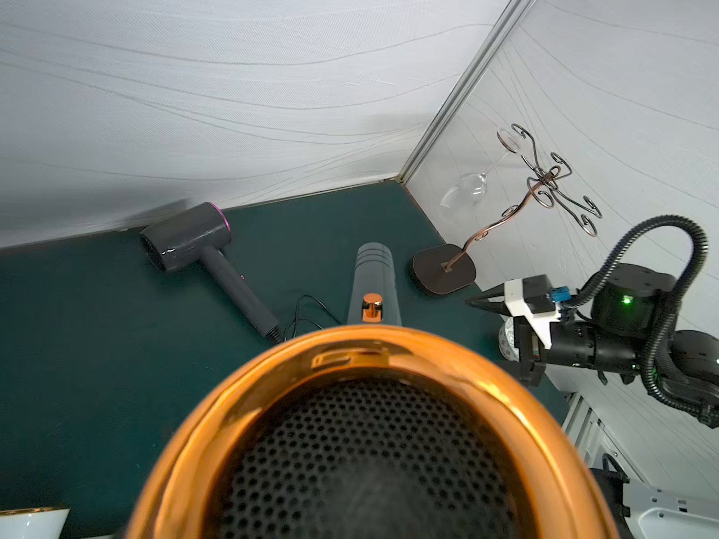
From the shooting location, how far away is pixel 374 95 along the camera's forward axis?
1.973ft

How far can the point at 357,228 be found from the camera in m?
0.73

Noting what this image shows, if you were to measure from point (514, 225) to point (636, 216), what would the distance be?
0.772ft

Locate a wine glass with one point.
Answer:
[466, 187]

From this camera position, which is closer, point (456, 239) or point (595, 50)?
point (595, 50)

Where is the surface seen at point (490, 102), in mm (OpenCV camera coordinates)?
(318, -382, 717)

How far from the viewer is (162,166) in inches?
17.76

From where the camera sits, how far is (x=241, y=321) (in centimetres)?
50.4

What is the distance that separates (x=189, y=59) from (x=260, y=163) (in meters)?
0.21

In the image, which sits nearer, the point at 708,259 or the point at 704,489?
the point at 708,259

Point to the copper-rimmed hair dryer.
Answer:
(361,443)

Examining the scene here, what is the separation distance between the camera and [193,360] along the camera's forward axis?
17.61 inches

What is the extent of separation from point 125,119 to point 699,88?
0.86 meters

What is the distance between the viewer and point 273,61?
16.74 inches

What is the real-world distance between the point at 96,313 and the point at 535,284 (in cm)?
57.1

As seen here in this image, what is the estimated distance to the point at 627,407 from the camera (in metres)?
0.70

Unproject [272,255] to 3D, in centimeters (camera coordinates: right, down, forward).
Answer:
(-16.7, -2.6, 59.1)

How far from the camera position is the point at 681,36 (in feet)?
1.55

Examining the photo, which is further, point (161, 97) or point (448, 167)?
point (448, 167)
